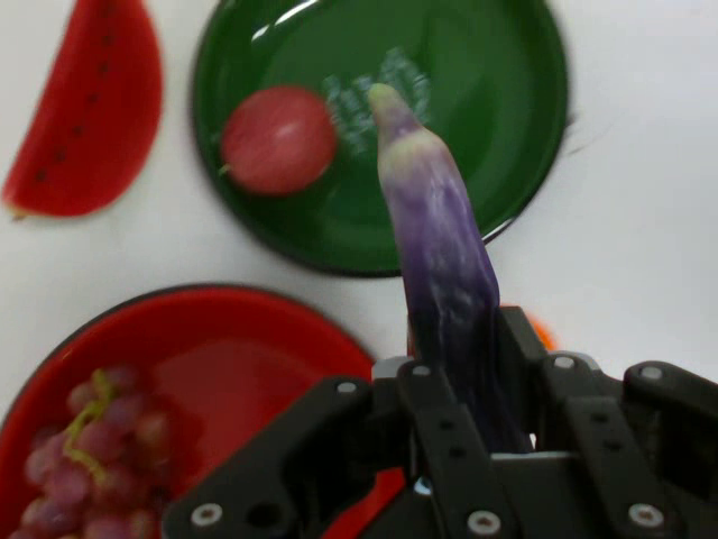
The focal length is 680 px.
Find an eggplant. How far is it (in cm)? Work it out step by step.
Pixel: (440, 258)
Edge pixels: (403, 277), (489, 260)
Span in pixels = sqrt((489 - 403)**2 + (277 - 260)**2) = 88 px
Physical span ~ 2.5 cm
Distance = focal length * physical span / span in pixels = 680 * 2.5 / 88 = 19.3 cm
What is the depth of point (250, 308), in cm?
38.3
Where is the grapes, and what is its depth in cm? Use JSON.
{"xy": [95, 471], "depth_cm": 34.1}
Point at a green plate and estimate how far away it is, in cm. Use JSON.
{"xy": [494, 135], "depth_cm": 41.1}
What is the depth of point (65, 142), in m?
0.37
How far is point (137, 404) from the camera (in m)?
0.37
